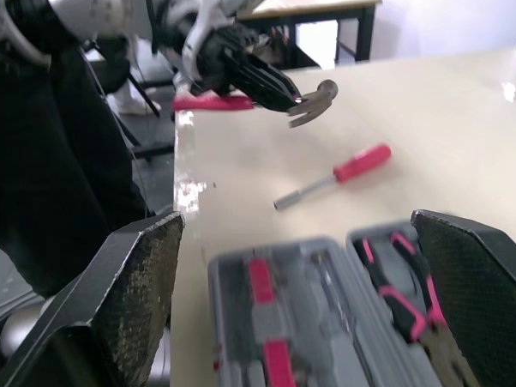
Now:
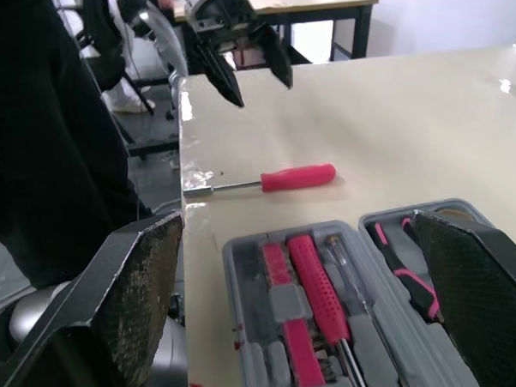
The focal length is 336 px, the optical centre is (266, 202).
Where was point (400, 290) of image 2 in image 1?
[383, 310]
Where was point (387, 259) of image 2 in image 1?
[373, 277]
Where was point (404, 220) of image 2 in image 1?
[393, 235]
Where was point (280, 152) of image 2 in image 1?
[273, 163]
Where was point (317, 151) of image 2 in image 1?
[310, 162]
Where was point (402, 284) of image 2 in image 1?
[385, 303]
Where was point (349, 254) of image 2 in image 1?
[334, 271]
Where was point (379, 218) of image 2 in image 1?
[367, 232]
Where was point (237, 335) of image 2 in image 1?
[217, 356]
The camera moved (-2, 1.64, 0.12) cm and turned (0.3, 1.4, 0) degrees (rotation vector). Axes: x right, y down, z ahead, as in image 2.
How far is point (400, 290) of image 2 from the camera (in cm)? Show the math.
Same point in image 1: (383, 310)
Lens distortion: small
With the camera's turn undone = (383, 310) rotated by (-0.3, -1.4, 0) degrees = (374, 311)
Parallax in x = 374 - 400 = -26 px
Pixels from centre = 374 - 266 = 108 px
Depth = (focal length * move right - pixels from centre * move ahead) / parallax = (336 * (-2) - 108 * 0.12) / (-26) = (-672 - 12.96) / (-26) = -684.96 / (-26) = 26.3 cm
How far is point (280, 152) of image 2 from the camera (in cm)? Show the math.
Same point in image 1: (273, 163)
Lens distortion: small
With the camera's turn undone = (273, 163) rotated by (-0.3, -1.4, 0) degrees = (265, 165)
Parallax in x = 265 - 280 = -15 px
Pixels from centre = 265 - 266 = -1 px
Depth = (focal length * move right - pixels from centre * move ahead) / parallax = (336 * (-2) - (-1) * 0.12) / (-15) = (-672 - (-0.12)) / (-15) = -671.88 / (-15) = 44.8 cm
